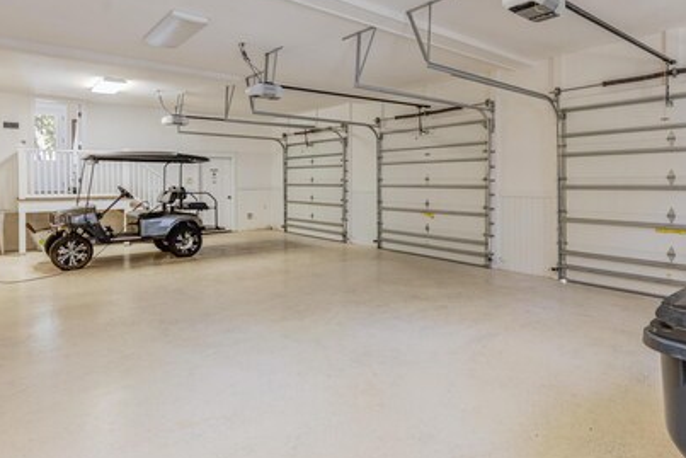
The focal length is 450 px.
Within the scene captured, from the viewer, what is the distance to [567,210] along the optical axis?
17.8 ft

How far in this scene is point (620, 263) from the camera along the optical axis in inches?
196

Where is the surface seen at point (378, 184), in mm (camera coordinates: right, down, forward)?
(738, -896, 8584)

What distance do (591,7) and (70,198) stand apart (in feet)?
29.1

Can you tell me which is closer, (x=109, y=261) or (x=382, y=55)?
(x=382, y=55)

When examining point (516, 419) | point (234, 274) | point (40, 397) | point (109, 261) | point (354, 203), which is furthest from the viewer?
point (354, 203)

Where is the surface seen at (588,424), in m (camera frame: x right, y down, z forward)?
(1.30, 1.01, 2.33)

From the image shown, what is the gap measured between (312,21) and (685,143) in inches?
163

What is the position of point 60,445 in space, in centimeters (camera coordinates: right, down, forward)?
(-133, 101, 246)

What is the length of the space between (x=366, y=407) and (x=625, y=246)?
3.99 m

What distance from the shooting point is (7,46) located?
17.5 feet

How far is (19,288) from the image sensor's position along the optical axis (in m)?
5.90

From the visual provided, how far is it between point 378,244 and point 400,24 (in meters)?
5.07

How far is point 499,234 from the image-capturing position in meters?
6.43

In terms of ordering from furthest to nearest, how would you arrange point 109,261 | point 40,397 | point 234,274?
point 109,261 > point 234,274 > point 40,397

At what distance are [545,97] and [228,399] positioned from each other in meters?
4.98

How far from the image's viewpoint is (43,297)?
5.45 m

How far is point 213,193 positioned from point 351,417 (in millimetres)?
9671

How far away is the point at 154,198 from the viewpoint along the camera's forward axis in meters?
10.6

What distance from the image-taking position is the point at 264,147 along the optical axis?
1194 centimetres

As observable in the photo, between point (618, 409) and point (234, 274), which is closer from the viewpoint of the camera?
point (618, 409)

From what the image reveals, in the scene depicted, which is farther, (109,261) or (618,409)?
(109,261)

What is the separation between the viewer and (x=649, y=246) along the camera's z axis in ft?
15.5
